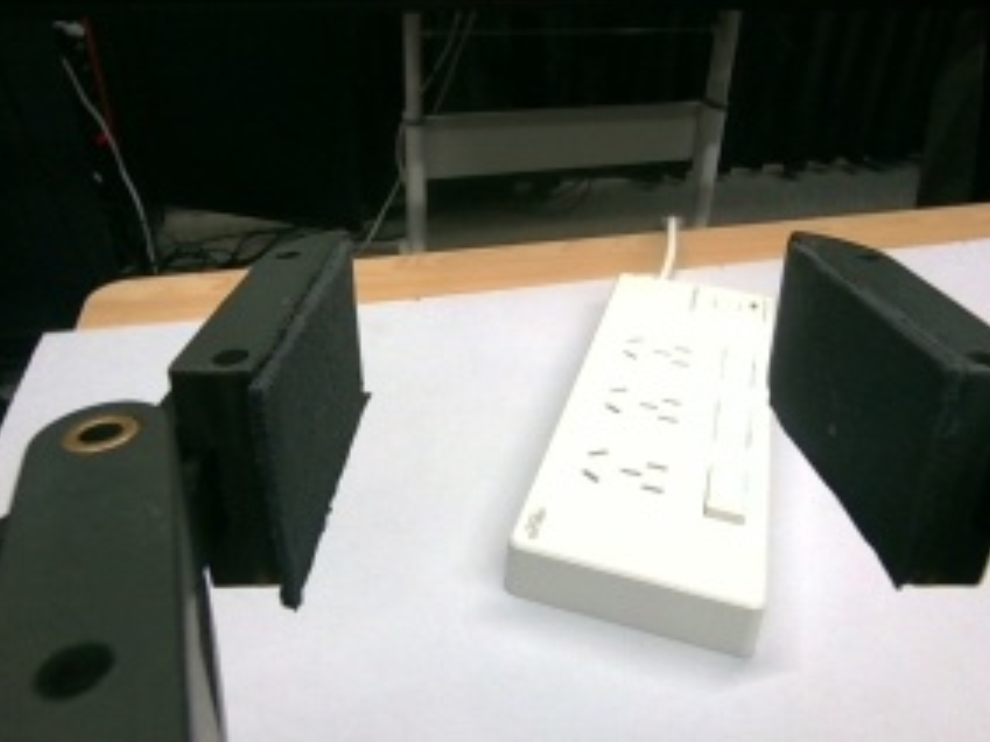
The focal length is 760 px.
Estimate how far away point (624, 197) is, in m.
2.362
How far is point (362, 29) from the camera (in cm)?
192.3
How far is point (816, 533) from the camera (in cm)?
30.0
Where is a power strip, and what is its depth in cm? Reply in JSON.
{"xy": [641, 526], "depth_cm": 26.8}
